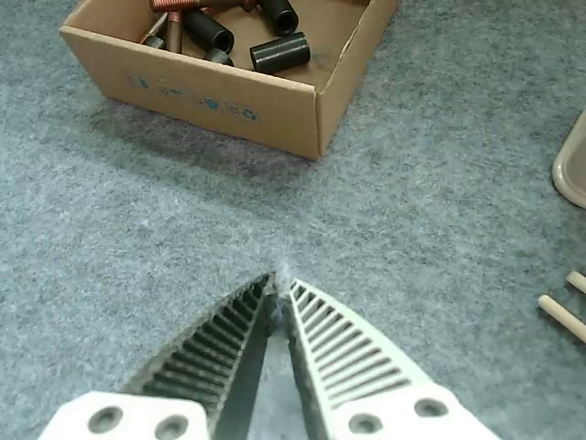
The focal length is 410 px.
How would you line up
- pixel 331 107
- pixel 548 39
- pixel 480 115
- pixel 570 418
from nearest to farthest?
pixel 570 418, pixel 331 107, pixel 480 115, pixel 548 39

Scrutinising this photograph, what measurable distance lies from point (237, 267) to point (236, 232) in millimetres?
19

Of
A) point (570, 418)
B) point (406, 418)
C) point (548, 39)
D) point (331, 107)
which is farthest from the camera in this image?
point (548, 39)

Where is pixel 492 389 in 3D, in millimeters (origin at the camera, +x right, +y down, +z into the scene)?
(82, 70, 170)

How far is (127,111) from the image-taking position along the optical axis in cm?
25.8

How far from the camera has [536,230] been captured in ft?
0.67

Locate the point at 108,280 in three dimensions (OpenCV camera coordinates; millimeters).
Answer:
(-90, 31, 205)

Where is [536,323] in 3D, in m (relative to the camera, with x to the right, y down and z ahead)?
(0.107, 0.046, 0.182)

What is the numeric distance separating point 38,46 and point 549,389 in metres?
0.37

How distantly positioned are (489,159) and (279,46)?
138 millimetres

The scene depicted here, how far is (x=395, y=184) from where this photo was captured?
8.70 inches

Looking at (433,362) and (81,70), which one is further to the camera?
(81,70)

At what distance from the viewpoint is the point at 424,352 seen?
0.585 ft

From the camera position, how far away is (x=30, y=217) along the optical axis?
0.743ft

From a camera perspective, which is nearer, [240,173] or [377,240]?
[377,240]

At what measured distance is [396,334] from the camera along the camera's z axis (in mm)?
183

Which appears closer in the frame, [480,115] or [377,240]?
[377,240]

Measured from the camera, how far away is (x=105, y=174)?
23.7 cm

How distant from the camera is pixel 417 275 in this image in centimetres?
19.5

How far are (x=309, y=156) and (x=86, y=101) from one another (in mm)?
152

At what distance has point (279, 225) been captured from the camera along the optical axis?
213mm

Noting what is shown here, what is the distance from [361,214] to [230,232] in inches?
2.68

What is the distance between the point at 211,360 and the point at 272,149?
0.16m
